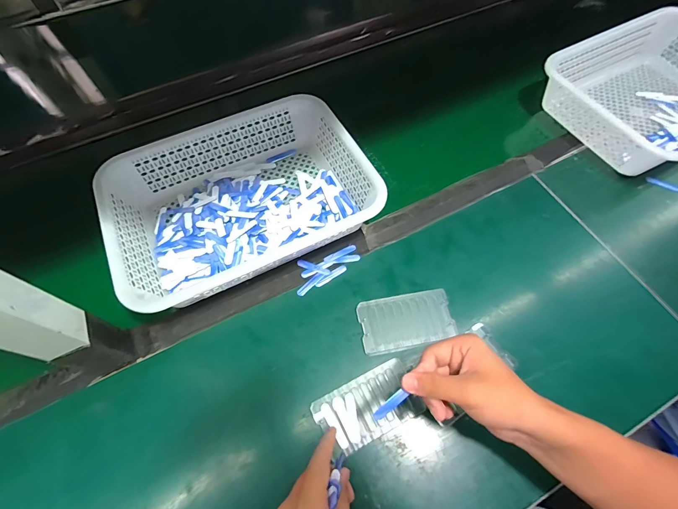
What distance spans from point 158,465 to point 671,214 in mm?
813

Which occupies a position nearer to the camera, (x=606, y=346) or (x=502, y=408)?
(x=502, y=408)

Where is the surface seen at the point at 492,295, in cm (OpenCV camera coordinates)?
(21.7, 5.8, 47.5)

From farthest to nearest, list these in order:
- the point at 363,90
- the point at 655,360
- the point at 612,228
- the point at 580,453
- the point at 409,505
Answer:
1. the point at 363,90
2. the point at 612,228
3. the point at 655,360
4. the point at 409,505
5. the point at 580,453

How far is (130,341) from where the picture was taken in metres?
0.433

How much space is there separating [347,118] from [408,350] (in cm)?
93.2

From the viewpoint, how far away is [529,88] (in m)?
0.642

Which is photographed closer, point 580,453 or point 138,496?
point 580,453

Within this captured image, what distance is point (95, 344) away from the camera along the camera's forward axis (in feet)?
1.188

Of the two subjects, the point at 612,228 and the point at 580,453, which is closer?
the point at 580,453

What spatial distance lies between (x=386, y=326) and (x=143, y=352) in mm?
317

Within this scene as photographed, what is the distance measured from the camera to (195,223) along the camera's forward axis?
0.510 m

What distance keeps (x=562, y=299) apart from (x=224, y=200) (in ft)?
1.716

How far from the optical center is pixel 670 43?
2.189 feet

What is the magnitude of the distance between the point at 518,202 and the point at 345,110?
0.770m

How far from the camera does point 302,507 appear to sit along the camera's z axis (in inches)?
11.02

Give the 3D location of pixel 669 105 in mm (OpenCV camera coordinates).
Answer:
(636, -287, 645)

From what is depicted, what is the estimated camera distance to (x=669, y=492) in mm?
278

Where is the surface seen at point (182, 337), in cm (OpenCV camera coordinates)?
(-20.8, 11.0, 44.6)

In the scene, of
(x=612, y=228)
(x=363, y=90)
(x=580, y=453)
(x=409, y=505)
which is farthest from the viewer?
(x=363, y=90)

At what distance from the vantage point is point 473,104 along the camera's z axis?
103.5cm

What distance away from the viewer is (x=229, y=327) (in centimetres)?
44.3

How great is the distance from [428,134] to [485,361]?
99.4 centimetres
